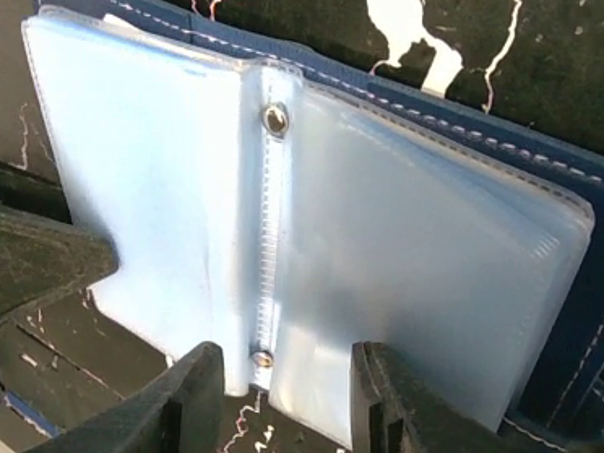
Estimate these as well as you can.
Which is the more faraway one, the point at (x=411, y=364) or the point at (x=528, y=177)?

The point at (x=411, y=364).

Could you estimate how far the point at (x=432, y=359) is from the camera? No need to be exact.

13 cm.

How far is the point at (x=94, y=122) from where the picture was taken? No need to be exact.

16 cm.

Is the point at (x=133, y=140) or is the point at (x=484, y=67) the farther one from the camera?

The point at (x=133, y=140).

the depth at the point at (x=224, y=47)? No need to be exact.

14 cm.

